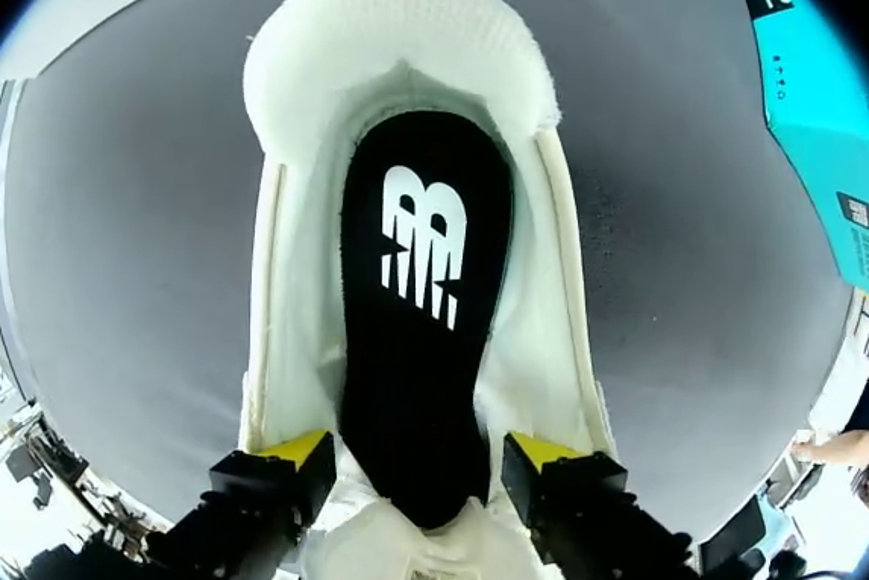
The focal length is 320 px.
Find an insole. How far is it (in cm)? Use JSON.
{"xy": [425, 217], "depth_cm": 10.6}
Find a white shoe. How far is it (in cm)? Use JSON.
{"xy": [419, 312], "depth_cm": 12.0}
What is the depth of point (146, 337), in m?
0.175
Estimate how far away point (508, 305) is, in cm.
11.3
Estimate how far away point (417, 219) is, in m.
0.106
